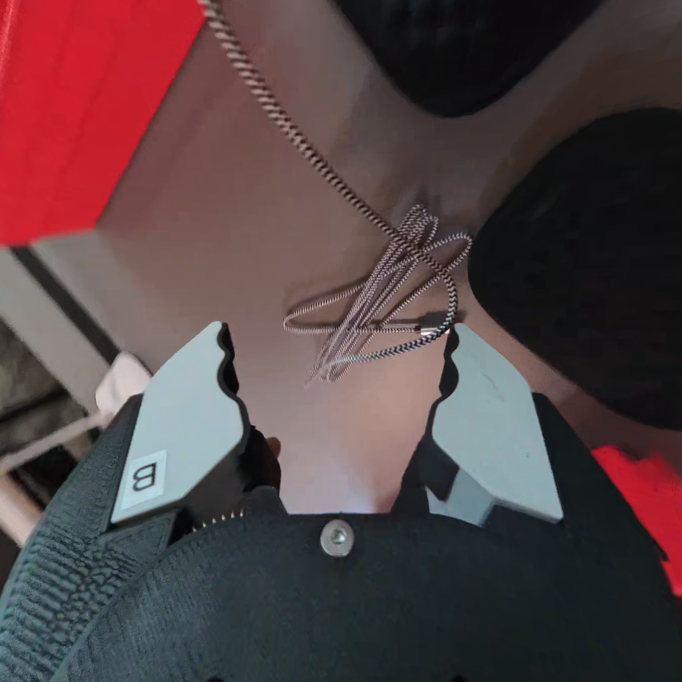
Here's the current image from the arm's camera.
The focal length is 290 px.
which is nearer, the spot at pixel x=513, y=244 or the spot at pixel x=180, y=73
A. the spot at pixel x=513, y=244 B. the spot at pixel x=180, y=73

A. the spot at pixel x=513, y=244

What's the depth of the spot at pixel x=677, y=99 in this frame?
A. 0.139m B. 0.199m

A. 0.139m

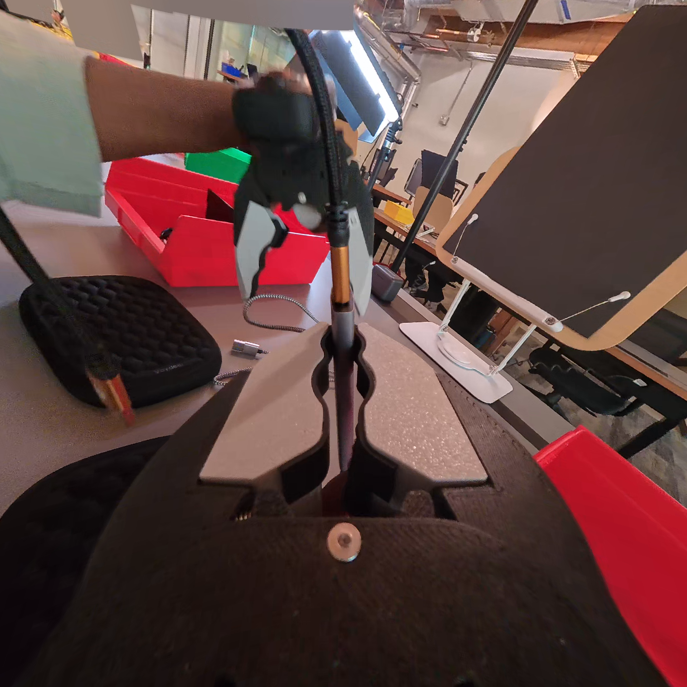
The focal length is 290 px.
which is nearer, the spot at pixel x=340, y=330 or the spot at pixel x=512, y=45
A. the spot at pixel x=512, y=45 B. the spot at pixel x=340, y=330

B. the spot at pixel x=340, y=330

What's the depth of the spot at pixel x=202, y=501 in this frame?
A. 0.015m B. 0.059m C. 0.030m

B. 0.059m

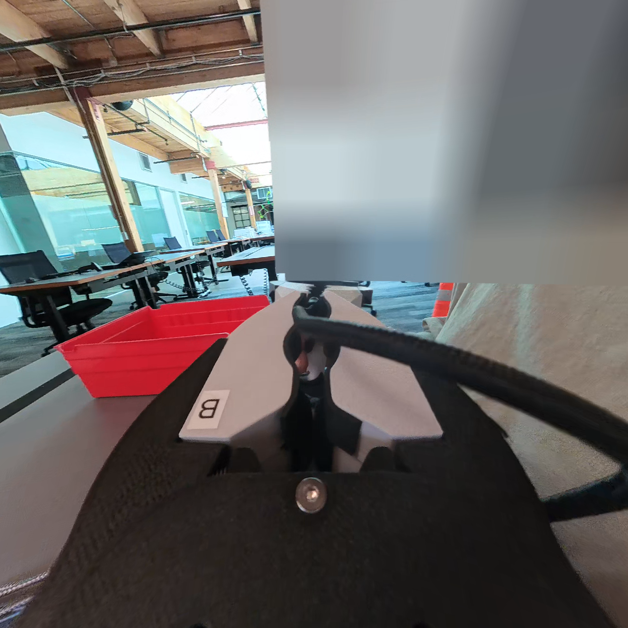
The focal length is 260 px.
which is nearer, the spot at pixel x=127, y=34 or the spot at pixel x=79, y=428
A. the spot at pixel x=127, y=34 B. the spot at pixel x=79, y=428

B. the spot at pixel x=79, y=428

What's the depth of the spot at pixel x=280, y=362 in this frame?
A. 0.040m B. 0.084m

B. 0.084m

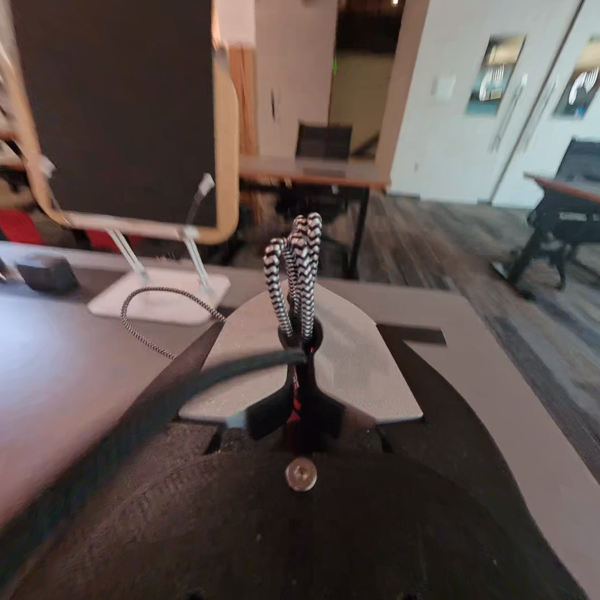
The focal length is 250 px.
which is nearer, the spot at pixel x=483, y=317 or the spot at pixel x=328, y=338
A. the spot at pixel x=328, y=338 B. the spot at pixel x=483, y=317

A. the spot at pixel x=328, y=338

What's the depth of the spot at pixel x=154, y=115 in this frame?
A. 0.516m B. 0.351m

B. 0.351m

